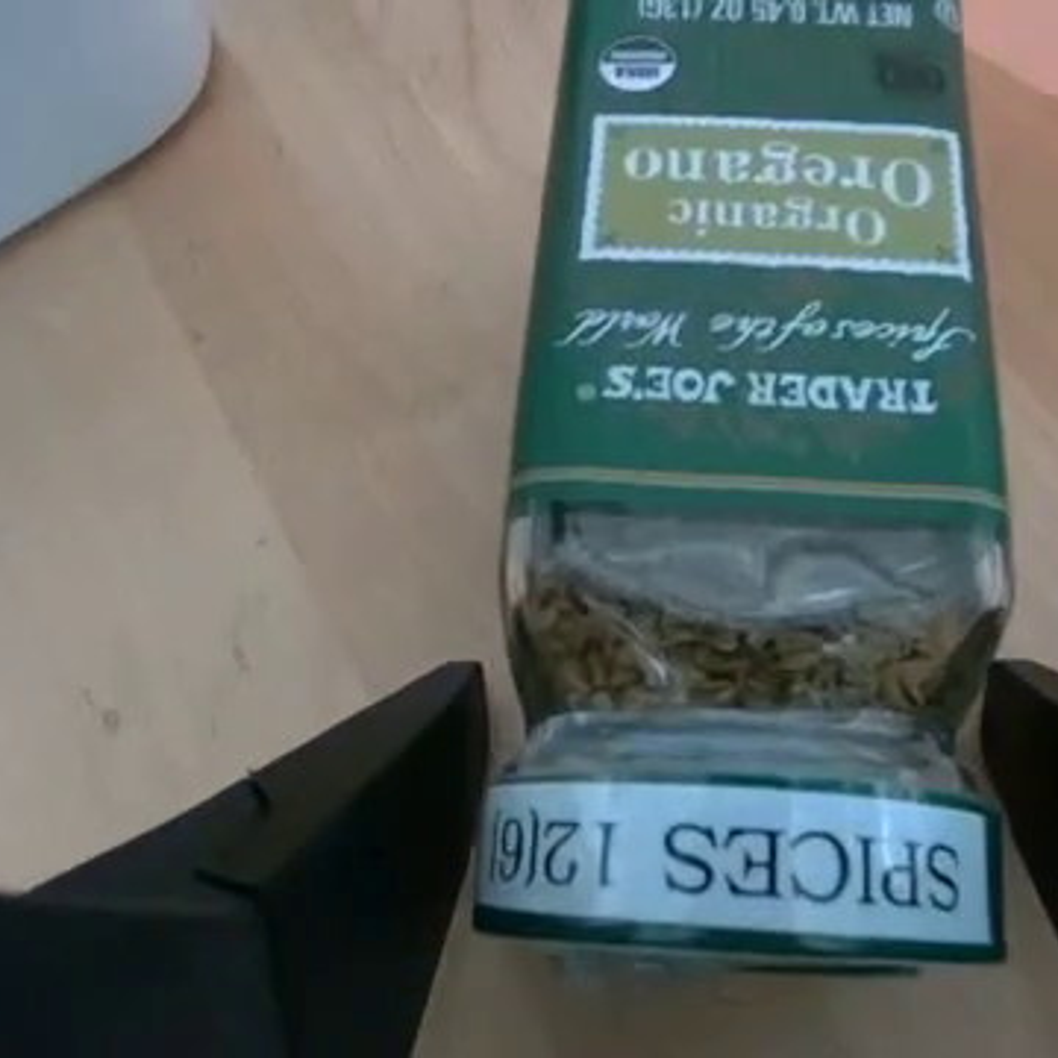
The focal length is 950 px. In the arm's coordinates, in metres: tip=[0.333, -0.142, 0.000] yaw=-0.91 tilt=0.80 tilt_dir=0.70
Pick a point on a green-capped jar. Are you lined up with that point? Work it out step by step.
Green-capped jar: pixel (762, 571)
Where the gripper would land if lowered vertically: (730, 697)
Offset right in the image ≈ 0.000 m
Offset up in the image ≈ 0.000 m
Image right, in the arm's axes = (cos(yaw), sin(yaw)) = (cos(-0.91), sin(-0.91)) = (0.614, -0.790)
Image up, in the arm's axes = (-sin(yaw), cos(yaw)) = (0.790, 0.614)
Move = offset right × image right + offset up × image up = 0.000 × (0.614, -0.790) + 0.000 × (0.790, 0.614) = (0.000, 0.000) m
New position = tip + move = (0.333, -0.142) + (0.000, 0.000) = (0.333, -0.142) m
Distance to move = √(0.000² + 0.000²) = 0.000 m
Lined up (within 0.02 m)? 0.000 < 0.02, so yes
